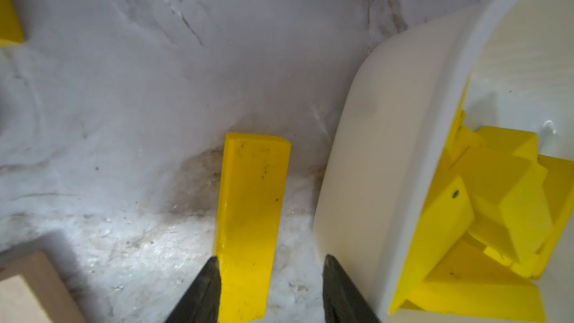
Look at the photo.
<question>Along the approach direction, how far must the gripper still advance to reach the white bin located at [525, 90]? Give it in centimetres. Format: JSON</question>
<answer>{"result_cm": 9.5}</answer>
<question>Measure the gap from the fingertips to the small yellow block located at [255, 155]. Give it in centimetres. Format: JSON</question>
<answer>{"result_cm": 4.5}</answer>
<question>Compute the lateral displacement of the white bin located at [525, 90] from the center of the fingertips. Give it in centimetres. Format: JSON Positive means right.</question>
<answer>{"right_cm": 17.6}</answer>
